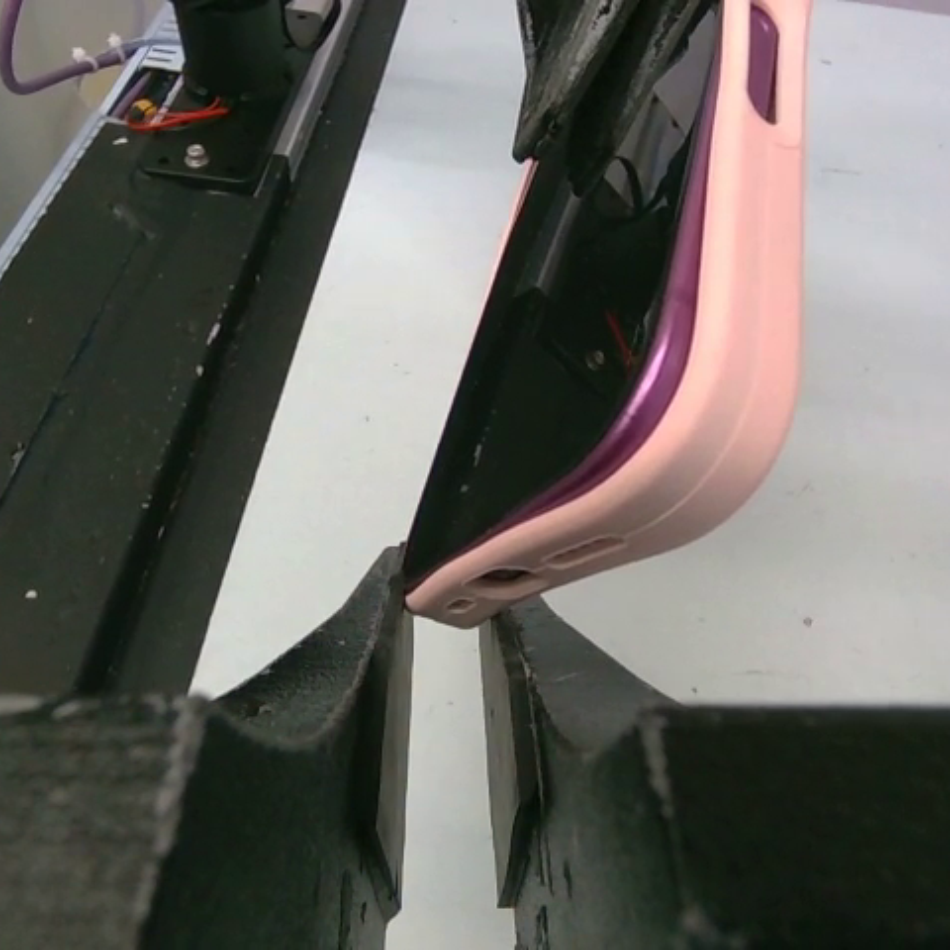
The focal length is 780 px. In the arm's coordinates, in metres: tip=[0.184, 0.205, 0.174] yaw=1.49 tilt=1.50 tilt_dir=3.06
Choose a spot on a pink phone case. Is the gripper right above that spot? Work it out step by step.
Pink phone case: at (711, 450)
Going straight down, the gripper lands at: (447, 567)
Gap right in the image ≈ 0.020 m
Gap up in the image ≈ -0.024 m (measured parallel to the ground, though from here the point appears above the landing spot)
Image right, in the arm's axes = (cos(yaw), sin(yaw)) = (cos(1.49), sin(1.49)) = (0.081, 0.997)
Image up, in the arm's axes = (-sin(yaw), cos(yaw)) = (-0.997, 0.081)
Move = gap right · image right + gap up · image up = 0.020 · (0.081, 0.997) + (-0.024) · (-0.997, 0.081) = (0.026, 0.018) m
New position = tip + move = (0.184, 0.205) + (0.026, 0.018) = (0.210, 0.223) m
Length of the move = √(0.026² + 0.018²) = 0.032 m
Lined up (within 0.02 m)? 0.032 ≥ 0.02, so no
